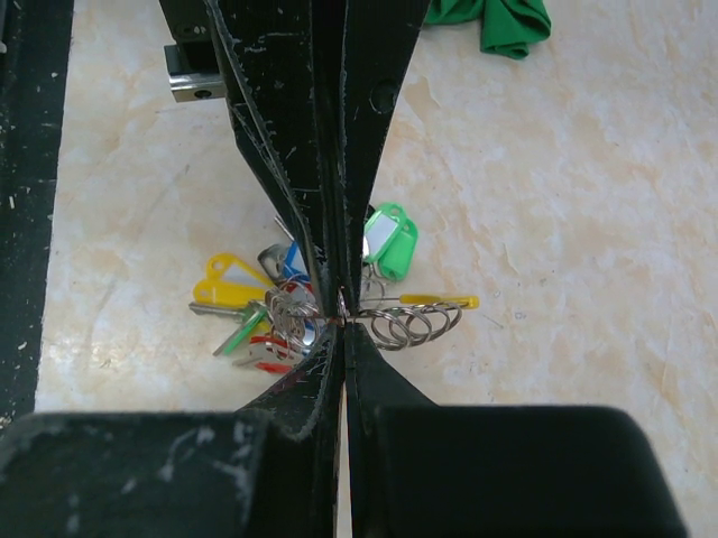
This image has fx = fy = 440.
### How much more must the gripper move forward for its fingers to be level with the green tag at (395, 263) in centimeters?
11.6 cm

### I need to center on the green tag at (395, 263). Shift left or right?
right

